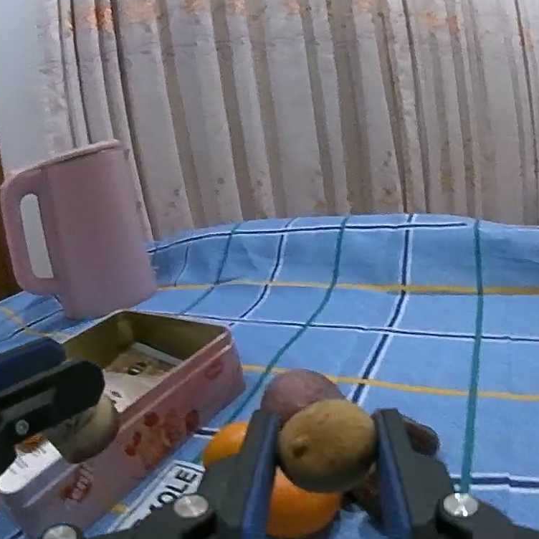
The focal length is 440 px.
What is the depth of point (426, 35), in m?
1.482
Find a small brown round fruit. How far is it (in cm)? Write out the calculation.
Pixel: (328, 441)
Endpoints: (326, 400), (326, 492)
Span in pixels = 492 - 400 = 92 px
Actual span ≈ 2.4 cm
Depth = focal length · actual span / span in pixels = 440 · 2.4 / 92 = 11.5 cm
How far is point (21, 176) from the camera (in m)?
0.417
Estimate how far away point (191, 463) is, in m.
0.248
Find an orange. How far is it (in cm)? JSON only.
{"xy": [300, 512], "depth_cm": 18.1}
